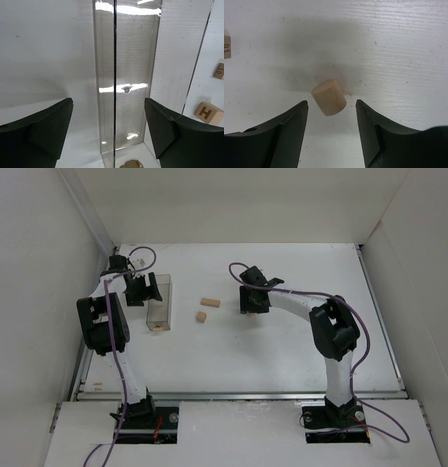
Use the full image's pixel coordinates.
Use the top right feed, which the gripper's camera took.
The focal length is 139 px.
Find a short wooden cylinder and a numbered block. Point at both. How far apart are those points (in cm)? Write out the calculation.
Short wooden cylinder: pixel (329, 97), depth ≈ 14.4 cm
Numbered block: pixel (227, 46), depth ≈ 14.9 cm
Difference across the image ≈ 12.4 cm
Depth difference = 14.9 − 14.4 = 0.5 cm
Total distance = √(difference across the image² + depth difference²) = √(12.4² + 0.5²) = 12.4 cm
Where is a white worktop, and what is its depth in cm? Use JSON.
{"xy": [392, 42], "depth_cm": 13.8}
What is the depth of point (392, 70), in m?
0.149
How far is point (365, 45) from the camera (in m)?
0.141
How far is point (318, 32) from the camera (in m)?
0.140
